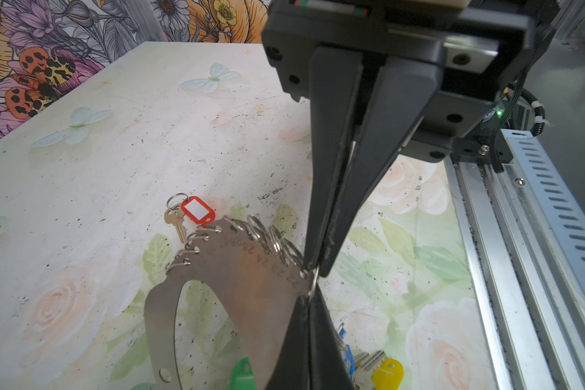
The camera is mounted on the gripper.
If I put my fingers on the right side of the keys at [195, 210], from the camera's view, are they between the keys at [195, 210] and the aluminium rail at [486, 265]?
Yes.

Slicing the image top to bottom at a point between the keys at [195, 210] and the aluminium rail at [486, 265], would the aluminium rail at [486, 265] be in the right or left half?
Right.

